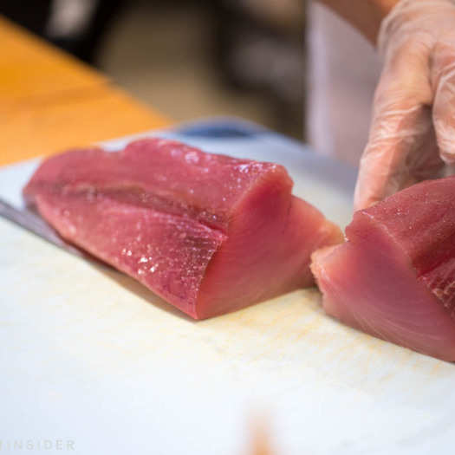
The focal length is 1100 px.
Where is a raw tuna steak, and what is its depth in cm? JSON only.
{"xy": [185, 222], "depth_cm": 63.7}
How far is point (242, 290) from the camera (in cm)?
62.8
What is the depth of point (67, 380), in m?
0.57
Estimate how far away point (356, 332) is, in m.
0.61
